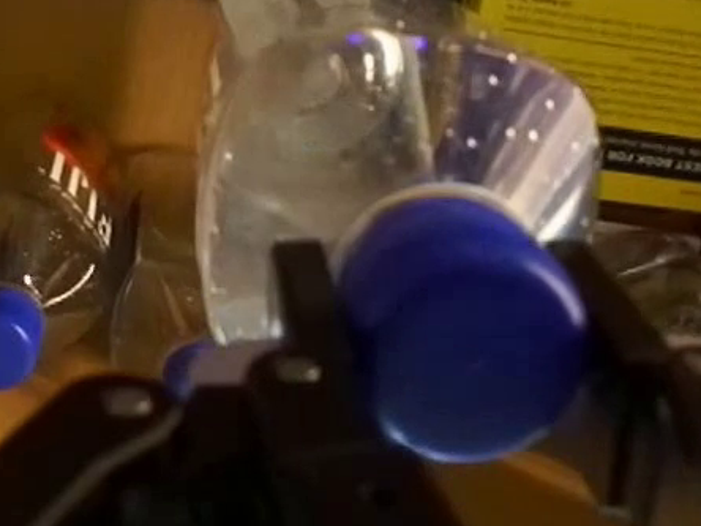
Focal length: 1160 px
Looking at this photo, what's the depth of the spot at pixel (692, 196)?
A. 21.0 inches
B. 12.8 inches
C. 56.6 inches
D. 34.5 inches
A
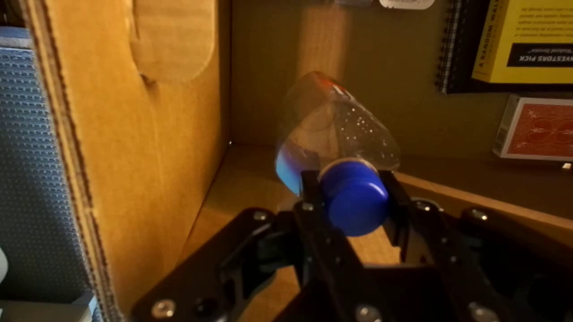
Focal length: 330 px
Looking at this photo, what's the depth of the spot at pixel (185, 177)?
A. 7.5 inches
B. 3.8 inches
A
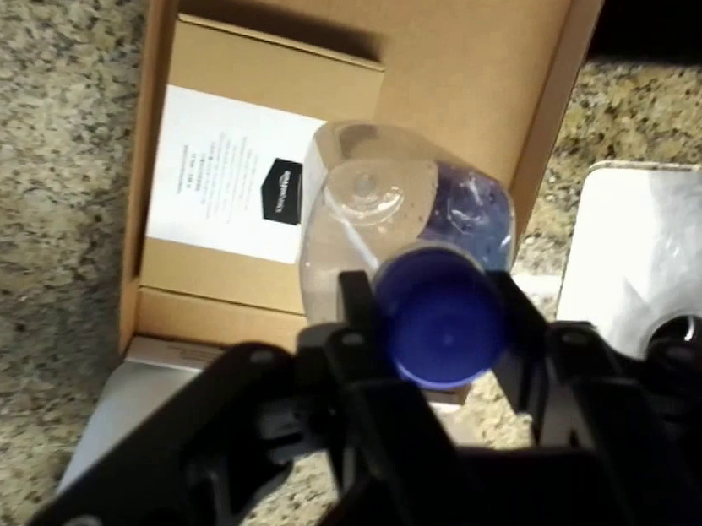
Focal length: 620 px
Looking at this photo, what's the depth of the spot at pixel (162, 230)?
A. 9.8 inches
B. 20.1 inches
B
